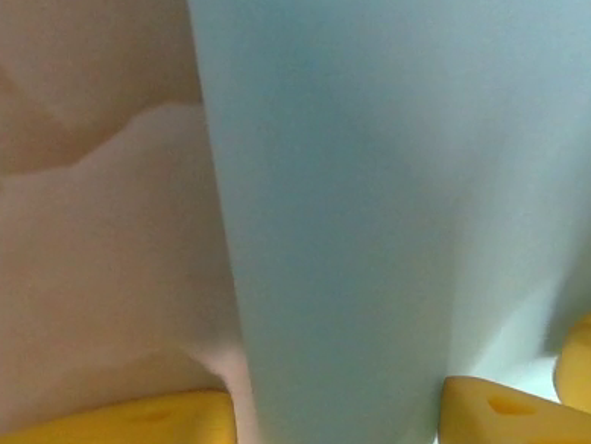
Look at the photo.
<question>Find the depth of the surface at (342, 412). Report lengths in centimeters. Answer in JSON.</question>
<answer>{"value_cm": 9.3}</answer>
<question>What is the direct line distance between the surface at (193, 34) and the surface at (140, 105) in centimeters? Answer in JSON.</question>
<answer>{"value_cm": 0.9}</answer>
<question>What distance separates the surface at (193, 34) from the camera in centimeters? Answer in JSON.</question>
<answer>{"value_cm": 6.1}</answer>
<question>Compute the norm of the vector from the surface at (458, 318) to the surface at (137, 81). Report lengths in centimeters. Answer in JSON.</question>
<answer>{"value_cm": 6.3}</answer>
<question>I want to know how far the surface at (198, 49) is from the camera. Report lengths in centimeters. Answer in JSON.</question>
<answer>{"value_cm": 6.2}</answer>
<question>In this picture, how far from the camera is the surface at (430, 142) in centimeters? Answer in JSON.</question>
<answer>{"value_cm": 7.8}</answer>
